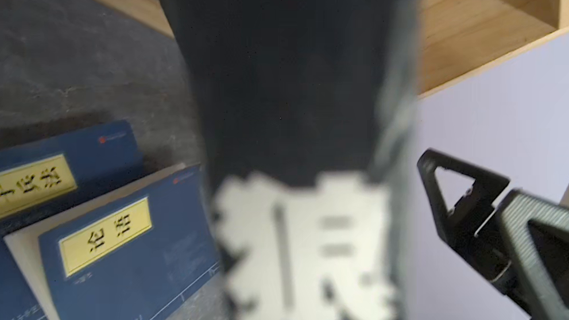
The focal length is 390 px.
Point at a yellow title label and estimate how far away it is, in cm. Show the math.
Position in the image: (84, 246)
Endpoints: (62, 259), (148, 209)
Apparent span = sqrt((148 - 62)**2 + (259 - 209)**2) = 99 px
Physical span ~ 8.7 cm
Distance = focal length * physical span / apparent span = 390 * 8.7 / 99 = 34.3 cm
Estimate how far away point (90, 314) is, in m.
0.323
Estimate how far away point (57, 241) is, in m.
0.292
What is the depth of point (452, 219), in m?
0.298
